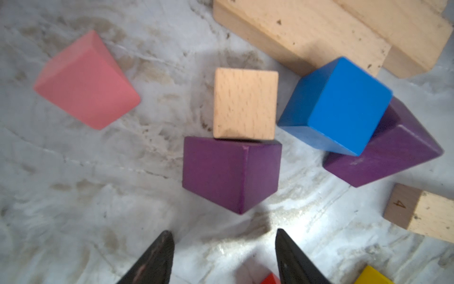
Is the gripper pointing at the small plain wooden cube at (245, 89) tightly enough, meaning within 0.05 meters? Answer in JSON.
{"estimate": false}
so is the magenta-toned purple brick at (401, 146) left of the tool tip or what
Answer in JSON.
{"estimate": false}
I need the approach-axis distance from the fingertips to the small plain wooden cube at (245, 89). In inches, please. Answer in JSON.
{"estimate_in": 0.5}
